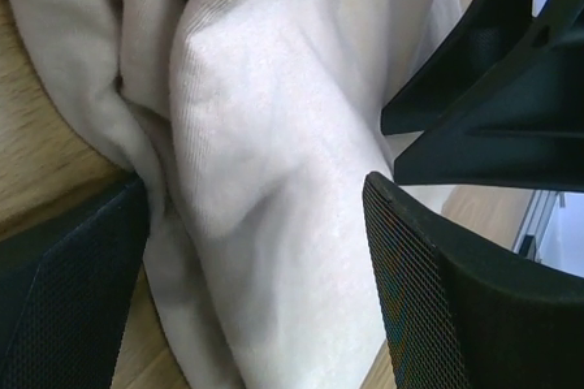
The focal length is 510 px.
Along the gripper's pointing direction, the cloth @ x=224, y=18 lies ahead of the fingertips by 0.017 m.
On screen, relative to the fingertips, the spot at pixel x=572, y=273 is lower.
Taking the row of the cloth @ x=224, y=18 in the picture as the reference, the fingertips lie below it.
